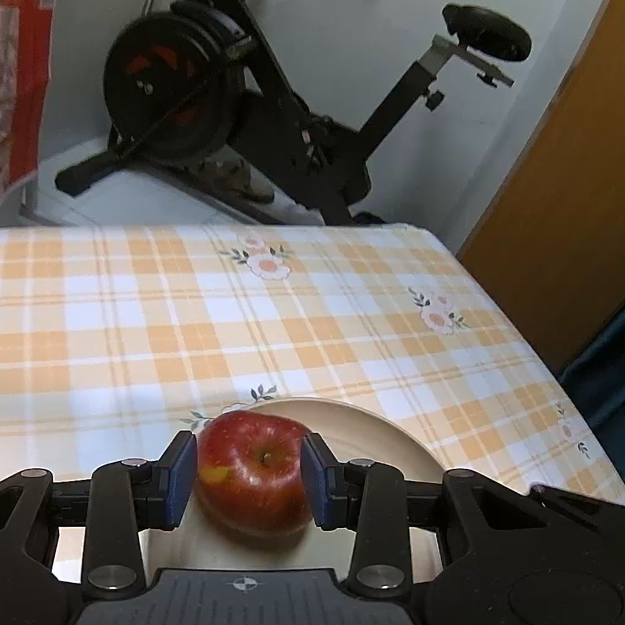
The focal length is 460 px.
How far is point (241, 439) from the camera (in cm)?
20.3
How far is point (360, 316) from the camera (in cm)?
38.1
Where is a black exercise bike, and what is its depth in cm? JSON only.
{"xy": [175, 94], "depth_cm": 109.2}
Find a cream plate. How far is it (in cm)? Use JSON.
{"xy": [355, 432], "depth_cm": 27.3}
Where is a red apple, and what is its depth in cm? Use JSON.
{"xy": [247, 482], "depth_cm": 19.2}
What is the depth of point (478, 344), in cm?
40.6
